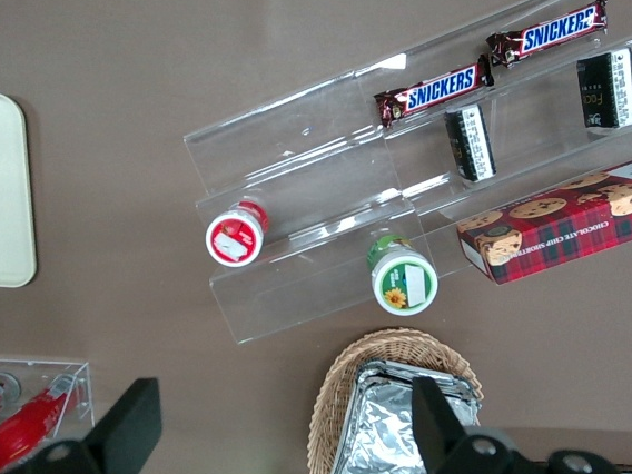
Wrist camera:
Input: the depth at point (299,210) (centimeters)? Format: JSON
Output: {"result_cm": 58.1}
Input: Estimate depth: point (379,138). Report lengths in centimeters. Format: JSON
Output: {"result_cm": 55.7}
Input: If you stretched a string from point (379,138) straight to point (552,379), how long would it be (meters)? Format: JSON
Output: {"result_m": 0.431}
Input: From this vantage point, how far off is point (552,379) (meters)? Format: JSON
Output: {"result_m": 0.645}
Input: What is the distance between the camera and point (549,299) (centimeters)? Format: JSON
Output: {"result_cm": 61.5}
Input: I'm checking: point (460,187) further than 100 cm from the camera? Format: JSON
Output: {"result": false}
